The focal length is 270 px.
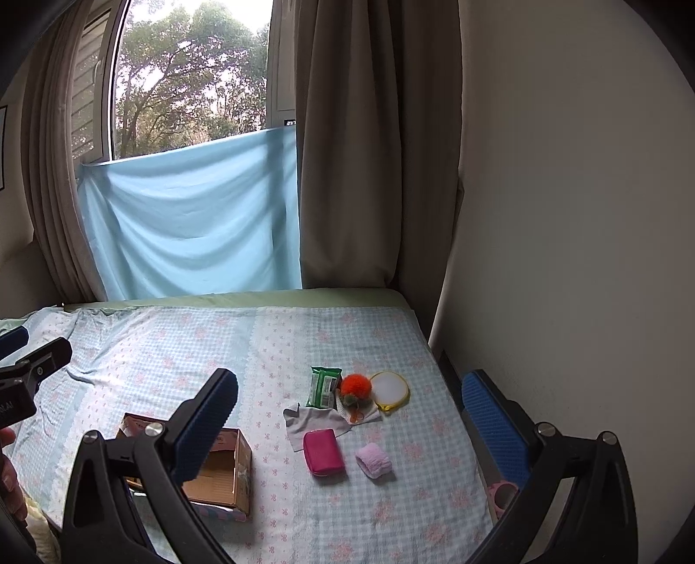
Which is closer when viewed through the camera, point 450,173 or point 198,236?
point 450,173

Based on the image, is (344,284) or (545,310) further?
(344,284)

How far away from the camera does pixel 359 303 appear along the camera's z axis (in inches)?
38.69

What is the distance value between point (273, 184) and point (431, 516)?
121.2cm

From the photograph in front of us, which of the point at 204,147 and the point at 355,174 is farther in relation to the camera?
the point at 204,147

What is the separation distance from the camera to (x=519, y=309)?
1.919 ft

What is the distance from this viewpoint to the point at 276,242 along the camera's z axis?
3.837 feet

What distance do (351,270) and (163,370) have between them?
0.766 m

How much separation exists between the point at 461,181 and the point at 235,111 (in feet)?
3.029

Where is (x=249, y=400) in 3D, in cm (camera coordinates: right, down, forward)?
(-25.9, 27.5, 62.6)

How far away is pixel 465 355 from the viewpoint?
87.3cm

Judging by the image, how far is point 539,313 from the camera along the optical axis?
20.17 inches

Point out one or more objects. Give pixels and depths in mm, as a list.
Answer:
- magenta pouch [322,451]: 481 mm
- green wipes packet [323,387]: 615 mm
- light blue sheet [187,216]: 1024 mm
- grey cloth [314,420]: 590 mm
- rolled pale pink cloth [374,460]: 461 mm
- orange pompom [355,385]: 602 mm

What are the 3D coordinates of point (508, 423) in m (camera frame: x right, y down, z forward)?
(0.056, 0.045, 0.073)

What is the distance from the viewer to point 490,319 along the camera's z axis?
71.9cm

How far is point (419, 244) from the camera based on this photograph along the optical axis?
0.925 m

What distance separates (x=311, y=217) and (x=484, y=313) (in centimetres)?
65.6

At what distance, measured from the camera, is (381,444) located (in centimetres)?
53.5
